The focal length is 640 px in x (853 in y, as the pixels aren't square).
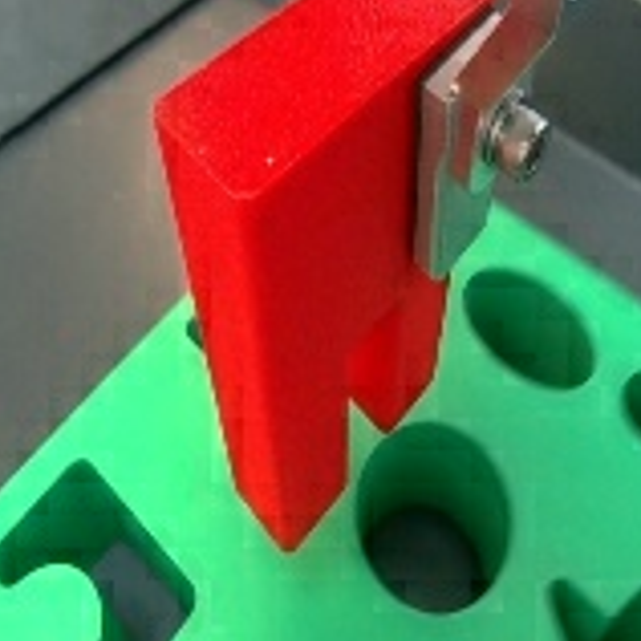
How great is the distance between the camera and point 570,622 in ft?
0.670

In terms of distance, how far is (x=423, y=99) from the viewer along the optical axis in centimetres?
11.2

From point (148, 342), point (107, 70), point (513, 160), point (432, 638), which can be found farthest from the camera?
point (107, 70)

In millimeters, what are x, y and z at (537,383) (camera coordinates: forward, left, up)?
(284, -100, -22)

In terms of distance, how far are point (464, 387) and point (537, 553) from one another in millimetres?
53

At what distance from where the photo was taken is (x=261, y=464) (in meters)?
0.155

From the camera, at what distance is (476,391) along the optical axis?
0.762 feet

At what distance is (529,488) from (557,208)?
0.173m

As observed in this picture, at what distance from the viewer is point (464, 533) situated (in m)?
0.254

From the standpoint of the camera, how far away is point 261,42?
0.117 metres

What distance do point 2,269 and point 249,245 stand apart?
10.87 inches

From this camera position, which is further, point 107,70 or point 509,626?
point 107,70

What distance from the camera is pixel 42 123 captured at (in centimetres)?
39.3

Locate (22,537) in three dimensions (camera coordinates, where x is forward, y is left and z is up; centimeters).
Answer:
(21.9, 10.0, -5.5)

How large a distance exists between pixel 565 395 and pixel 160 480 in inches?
5.82

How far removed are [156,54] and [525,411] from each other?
31.0 cm

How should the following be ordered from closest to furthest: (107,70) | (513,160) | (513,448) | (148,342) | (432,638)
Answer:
(513,160), (432,638), (513,448), (148,342), (107,70)

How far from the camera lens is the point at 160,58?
42.2 cm

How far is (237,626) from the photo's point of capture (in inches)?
7.71

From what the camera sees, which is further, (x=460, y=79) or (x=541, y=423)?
(x=541, y=423)

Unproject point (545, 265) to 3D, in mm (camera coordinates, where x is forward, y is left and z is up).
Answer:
(261, -95, 17)

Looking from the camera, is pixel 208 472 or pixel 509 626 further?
pixel 208 472

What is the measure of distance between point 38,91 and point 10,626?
0.895 feet
